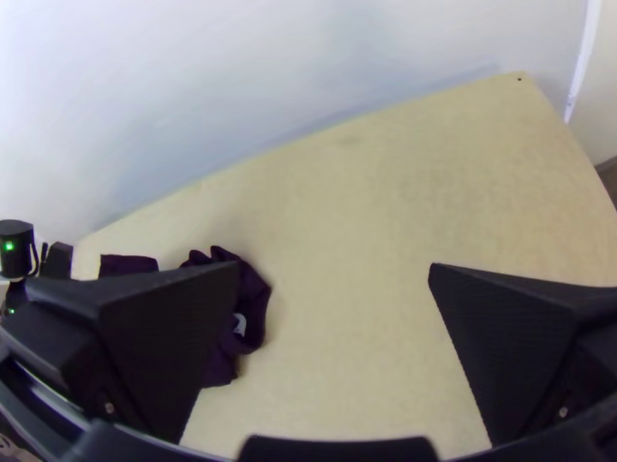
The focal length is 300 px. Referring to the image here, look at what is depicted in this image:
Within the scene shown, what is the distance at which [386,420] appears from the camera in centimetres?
26.0

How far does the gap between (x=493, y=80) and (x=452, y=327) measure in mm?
427

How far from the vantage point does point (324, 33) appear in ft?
1.20

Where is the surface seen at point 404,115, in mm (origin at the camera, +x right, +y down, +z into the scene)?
(138, -167, 385)

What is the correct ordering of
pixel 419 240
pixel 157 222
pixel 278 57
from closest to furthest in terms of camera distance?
pixel 419 240, pixel 278 57, pixel 157 222

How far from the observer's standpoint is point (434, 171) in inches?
13.24

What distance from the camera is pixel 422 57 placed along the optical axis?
1.324 feet

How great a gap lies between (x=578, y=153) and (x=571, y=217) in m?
0.10

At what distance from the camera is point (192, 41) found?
0.35 m

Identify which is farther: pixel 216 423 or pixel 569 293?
pixel 216 423

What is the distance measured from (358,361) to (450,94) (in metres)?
0.38

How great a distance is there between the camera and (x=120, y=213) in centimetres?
74.3

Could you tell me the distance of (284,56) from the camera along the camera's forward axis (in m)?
0.40

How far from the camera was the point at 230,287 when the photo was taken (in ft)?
0.32

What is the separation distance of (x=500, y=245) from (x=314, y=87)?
37.8 centimetres

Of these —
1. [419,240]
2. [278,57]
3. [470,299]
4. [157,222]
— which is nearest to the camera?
[470,299]

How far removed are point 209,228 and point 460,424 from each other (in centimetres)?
44.5

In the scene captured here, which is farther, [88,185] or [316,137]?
[88,185]

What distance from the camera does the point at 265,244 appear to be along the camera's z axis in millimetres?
407

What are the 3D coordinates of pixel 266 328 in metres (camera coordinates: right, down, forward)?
(-0.055, 0.126, 0.360)

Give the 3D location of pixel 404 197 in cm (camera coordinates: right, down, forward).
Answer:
(11.7, -4.0, 34.3)

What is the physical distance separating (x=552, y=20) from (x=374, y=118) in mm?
427

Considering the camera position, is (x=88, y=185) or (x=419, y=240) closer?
(x=419, y=240)
